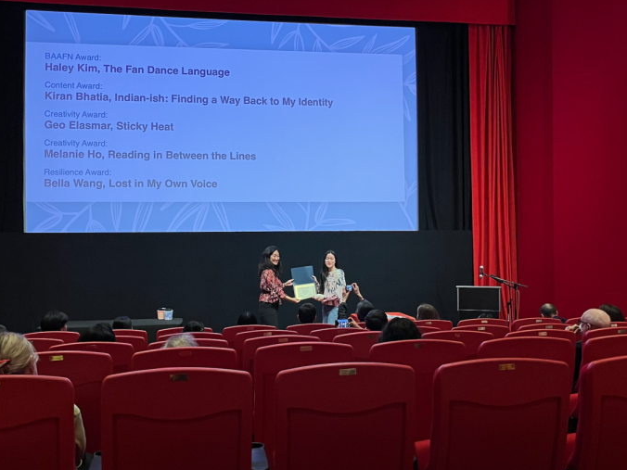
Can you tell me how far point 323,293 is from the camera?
29.6ft

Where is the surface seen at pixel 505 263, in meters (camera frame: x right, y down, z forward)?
(2.94, 0.44, 10.49)

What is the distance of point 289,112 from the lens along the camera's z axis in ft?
31.6

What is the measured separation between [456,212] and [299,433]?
349 inches

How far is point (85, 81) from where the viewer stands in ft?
29.6

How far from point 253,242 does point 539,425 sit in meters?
7.72

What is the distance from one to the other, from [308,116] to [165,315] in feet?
11.2

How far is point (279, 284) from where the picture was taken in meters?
8.37

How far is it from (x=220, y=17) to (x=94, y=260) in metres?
3.85

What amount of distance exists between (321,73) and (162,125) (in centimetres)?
238

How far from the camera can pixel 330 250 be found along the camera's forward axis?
985 centimetres

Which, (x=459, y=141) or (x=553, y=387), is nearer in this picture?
(x=553, y=387)

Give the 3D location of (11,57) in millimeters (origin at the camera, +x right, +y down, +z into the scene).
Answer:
(-4094, -2415, 9217)

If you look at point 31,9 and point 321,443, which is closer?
point 321,443

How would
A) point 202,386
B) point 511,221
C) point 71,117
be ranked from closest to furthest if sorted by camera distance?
point 202,386, point 71,117, point 511,221

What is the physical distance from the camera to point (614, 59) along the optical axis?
28.9 feet

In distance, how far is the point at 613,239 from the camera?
888 centimetres

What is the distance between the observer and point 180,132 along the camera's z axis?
9235 millimetres

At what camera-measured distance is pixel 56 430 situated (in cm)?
183

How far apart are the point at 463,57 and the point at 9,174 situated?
6.82m

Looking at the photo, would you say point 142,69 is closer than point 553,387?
No

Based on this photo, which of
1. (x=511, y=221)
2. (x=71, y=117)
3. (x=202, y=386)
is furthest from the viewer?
(x=511, y=221)

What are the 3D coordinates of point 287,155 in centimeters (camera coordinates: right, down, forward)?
(-36, -112, 960)
